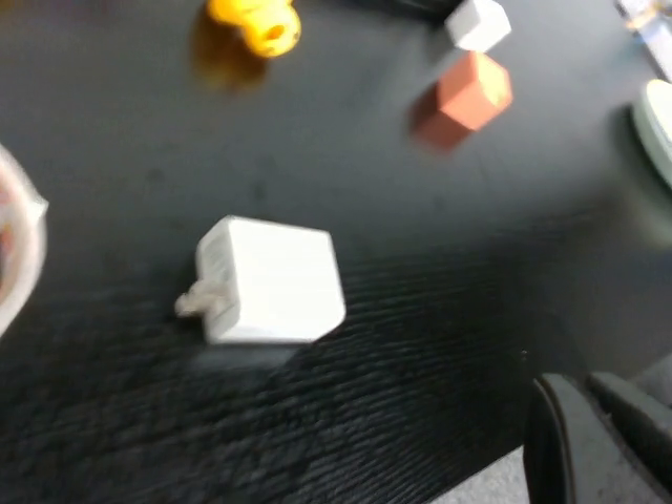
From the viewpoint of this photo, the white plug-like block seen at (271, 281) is 25.5 cm away.
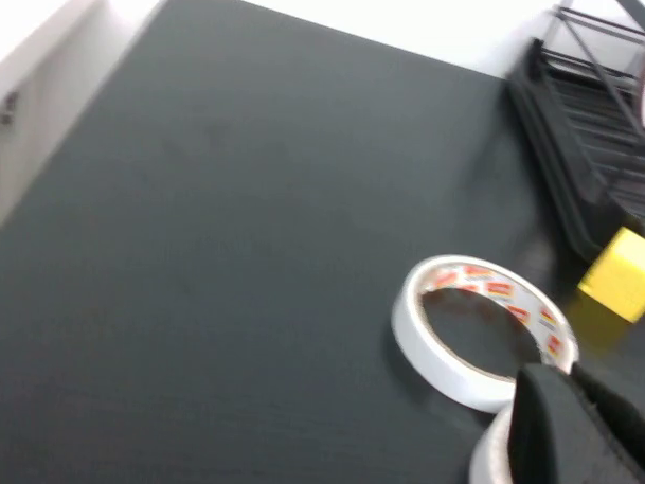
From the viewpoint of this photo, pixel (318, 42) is 60.8 cm away.
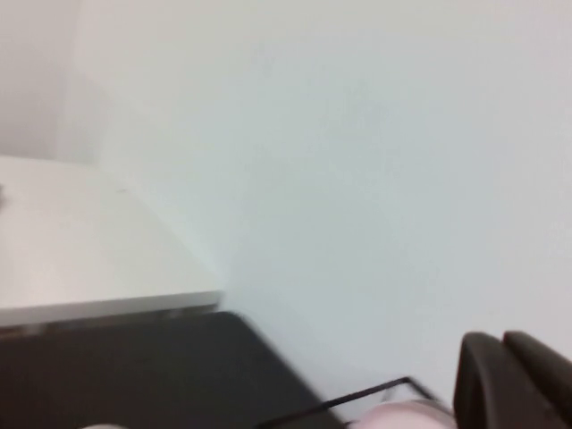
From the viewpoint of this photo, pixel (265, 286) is 94.0 cm away.
